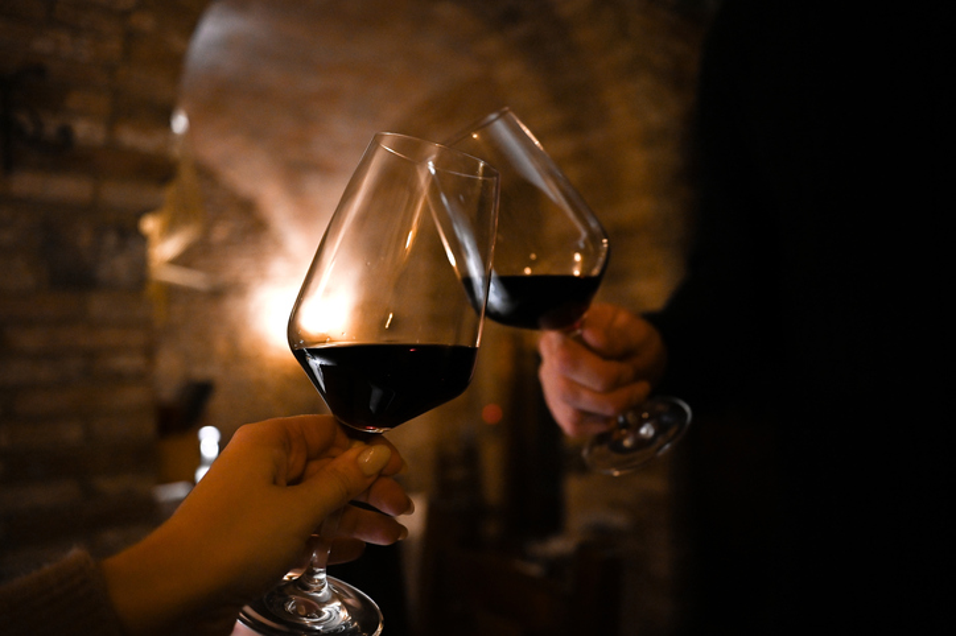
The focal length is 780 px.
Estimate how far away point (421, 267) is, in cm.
38.1
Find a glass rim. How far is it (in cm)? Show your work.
Pixel: (443, 148)
Edges: (373, 136), (498, 174)
Size in pixels = √((498 - 373)² + (174 - 136)²) = 131 px
True size ≈ 6.9 cm
Depth = focal length × true size / size in pixels = 780 × 6.9 / 131 = 41.1 cm
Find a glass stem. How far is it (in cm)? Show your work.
Pixel: (320, 557)
Edges: (309, 593), (340, 508)
Size in pixels = √((340 - 309)² + (593 - 508)²) = 90 px
True size ≈ 4.2 cm
Depth = focal length × true size / size in pixels = 780 × 4.2 / 90 = 36.4 cm
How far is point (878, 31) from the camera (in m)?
0.615
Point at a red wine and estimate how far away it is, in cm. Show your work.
Pixel: (386, 380)
Edges: (312, 383), (470, 376)
Size in pixels = √((470 - 312)² + (383 - 376)²) = 158 px
True size ≈ 7.7 cm
Depth = focal length × true size / size in pixels = 780 × 7.7 / 158 = 38.0 cm
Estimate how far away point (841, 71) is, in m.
0.630
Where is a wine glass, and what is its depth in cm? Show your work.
Pixel: (559, 275)
Edges: (487, 116), (643, 462)
Size in pixels = √((643 - 487)² + (462 - 116)²) = 380 px
True size ≈ 24.8 cm
Depth = focal length × true size / size in pixels = 780 × 24.8 / 380 = 50.9 cm
